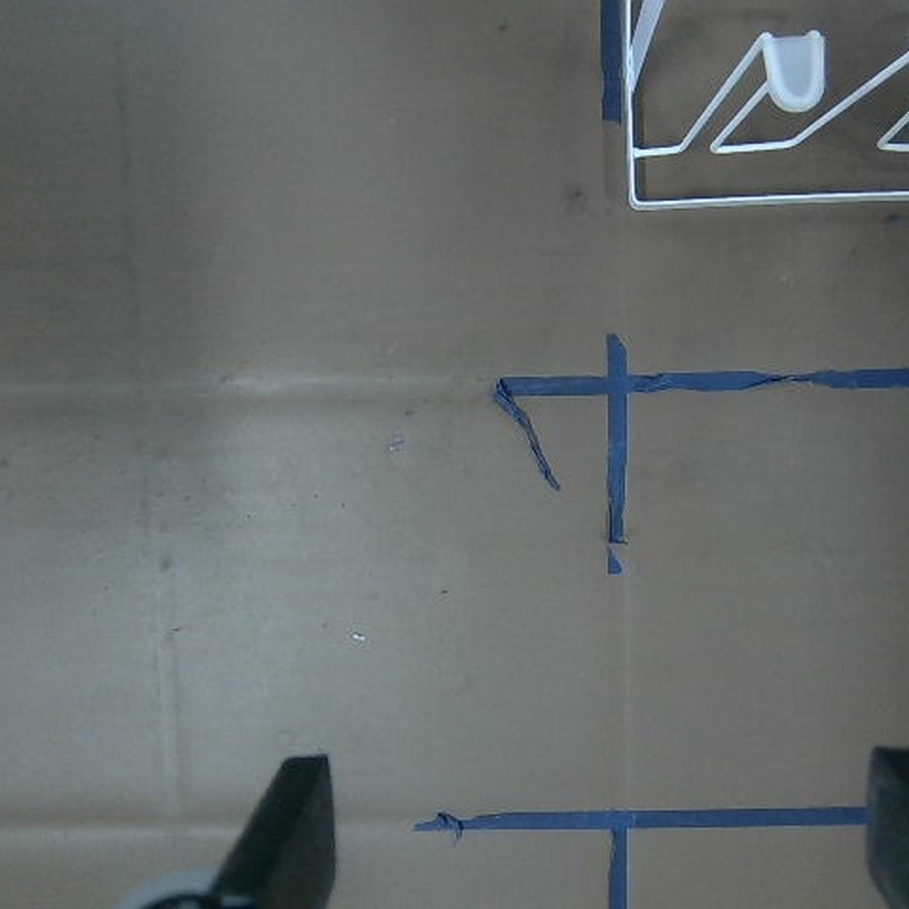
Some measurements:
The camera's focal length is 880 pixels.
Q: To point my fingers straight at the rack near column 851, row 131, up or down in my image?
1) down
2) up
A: 2)
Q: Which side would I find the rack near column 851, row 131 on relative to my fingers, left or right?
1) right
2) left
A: 1)
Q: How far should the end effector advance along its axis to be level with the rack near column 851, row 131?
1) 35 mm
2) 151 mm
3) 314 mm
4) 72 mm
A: 3)
